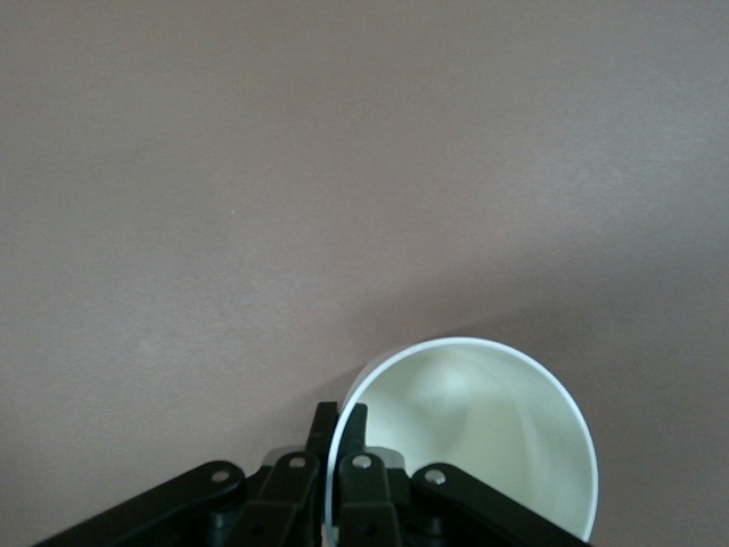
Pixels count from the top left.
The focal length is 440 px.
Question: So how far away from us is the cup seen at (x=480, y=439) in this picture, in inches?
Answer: Somewhere near 7.5 inches.

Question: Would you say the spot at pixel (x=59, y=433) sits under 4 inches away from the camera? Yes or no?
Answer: no

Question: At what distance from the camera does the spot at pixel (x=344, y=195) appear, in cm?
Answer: Roughly 22.7 centimetres from the viewpoint.

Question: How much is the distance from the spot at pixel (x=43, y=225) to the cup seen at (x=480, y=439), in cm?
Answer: Around 24.3 centimetres, point to point.

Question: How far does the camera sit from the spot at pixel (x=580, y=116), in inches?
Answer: Roughly 8.9 inches from the viewpoint.

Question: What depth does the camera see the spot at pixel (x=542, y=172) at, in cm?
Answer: I'd say 22.5 centimetres.

